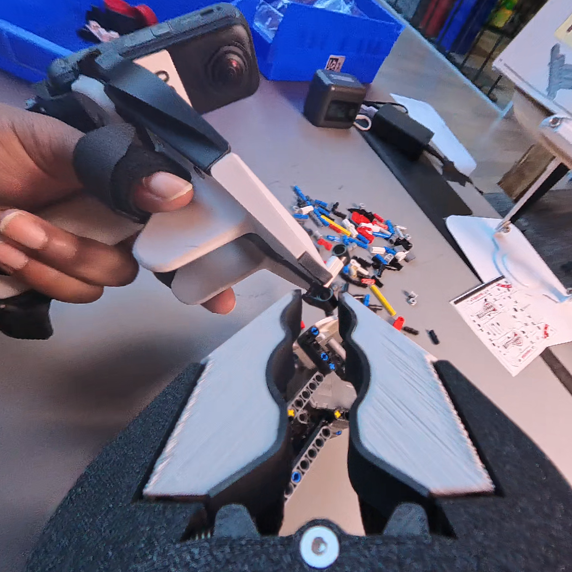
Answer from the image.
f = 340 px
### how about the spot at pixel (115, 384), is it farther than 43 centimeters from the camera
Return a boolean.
False

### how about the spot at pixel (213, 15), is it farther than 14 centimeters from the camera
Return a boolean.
True

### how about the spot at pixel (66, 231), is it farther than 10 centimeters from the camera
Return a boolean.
True

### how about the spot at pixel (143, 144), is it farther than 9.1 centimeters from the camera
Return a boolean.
True

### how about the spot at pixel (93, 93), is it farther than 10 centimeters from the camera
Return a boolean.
True

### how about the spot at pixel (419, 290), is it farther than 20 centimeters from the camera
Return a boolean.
True

